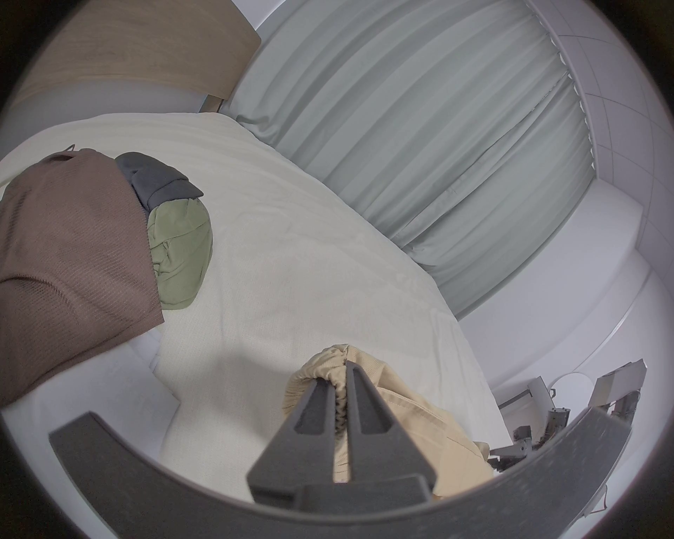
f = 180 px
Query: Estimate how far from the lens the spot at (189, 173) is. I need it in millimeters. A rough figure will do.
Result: 273
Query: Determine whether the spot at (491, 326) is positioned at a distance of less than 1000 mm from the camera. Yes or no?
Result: no
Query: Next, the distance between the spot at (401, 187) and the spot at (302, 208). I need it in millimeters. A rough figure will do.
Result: 817
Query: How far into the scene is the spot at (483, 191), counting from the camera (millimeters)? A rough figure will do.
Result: 1025
